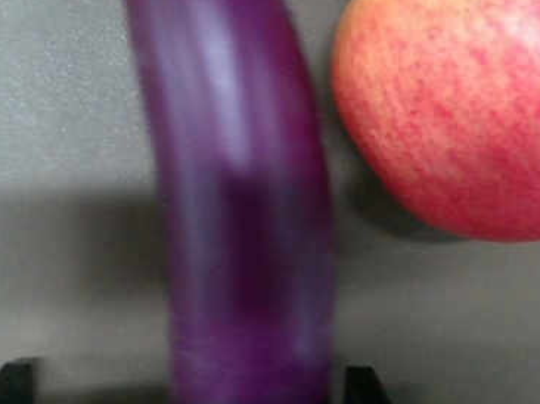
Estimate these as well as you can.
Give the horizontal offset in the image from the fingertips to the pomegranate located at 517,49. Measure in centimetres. right by 6.0 cm
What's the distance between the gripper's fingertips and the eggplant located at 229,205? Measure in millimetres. 75 mm
